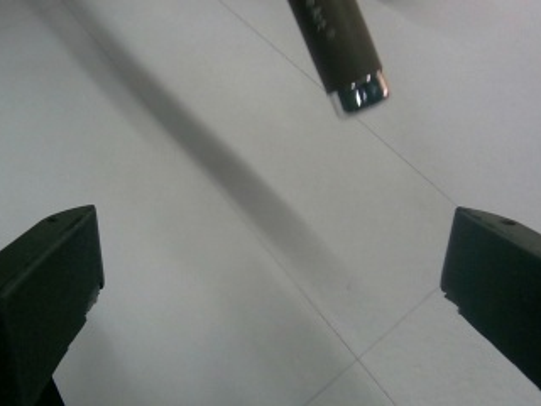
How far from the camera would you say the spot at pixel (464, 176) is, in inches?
~8.1 in

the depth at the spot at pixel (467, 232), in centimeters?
~9.3 cm

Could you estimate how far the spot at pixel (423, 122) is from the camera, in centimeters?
~22.3 cm

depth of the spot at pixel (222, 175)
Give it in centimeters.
~20.0 cm

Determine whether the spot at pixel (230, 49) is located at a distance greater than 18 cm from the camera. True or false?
True

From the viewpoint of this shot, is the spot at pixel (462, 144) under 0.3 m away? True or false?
True

